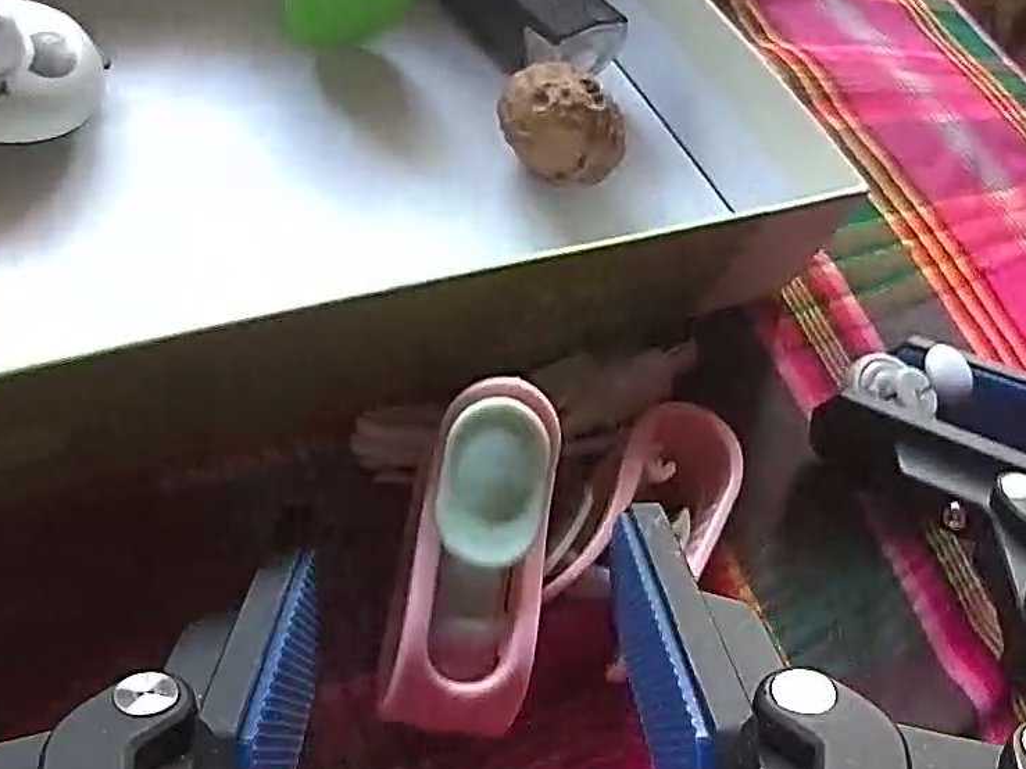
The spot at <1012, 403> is one inch above the table.
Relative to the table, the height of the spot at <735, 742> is two inches.
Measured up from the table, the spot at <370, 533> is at zero inches.
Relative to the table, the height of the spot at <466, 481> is one inch.
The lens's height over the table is five inches.
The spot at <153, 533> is zero inches above the table.
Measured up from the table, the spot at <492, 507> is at one inch.
